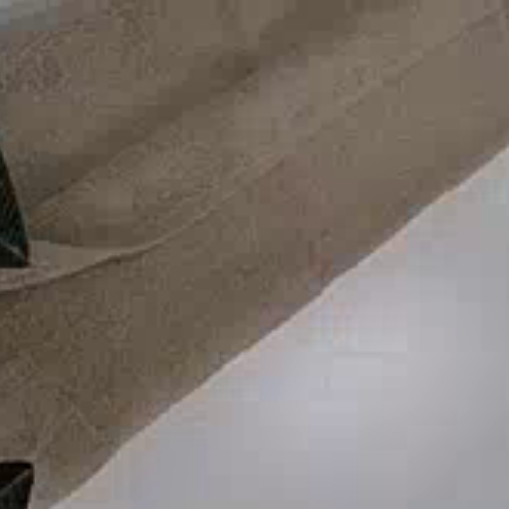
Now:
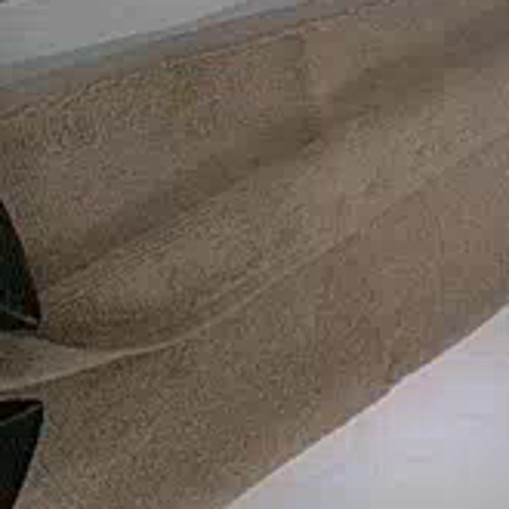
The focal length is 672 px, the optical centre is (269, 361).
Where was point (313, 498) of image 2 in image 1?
[262, 391]
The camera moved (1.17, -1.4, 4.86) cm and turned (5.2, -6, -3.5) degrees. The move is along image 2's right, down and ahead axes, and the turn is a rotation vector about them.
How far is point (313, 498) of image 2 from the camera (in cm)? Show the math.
Same point in image 1: (262, 391)
Lens distortion: small
Without the rotation = (262, 391) rotated by (-5.2, 6, 3.5) degrees = (329, 454)
Parallax in y = 454 - 498 = -44 px
Pixels from centre = 454 - 361 = 93 px
Depth = (focal length * move down - pixels from centre * move ahead) / parallax = (672 * (-1.4) - 93 * 4.86) / (-44) = (-940.8 - 451.98) / (-44) = -1392.78 / (-44) = 31.7 cm
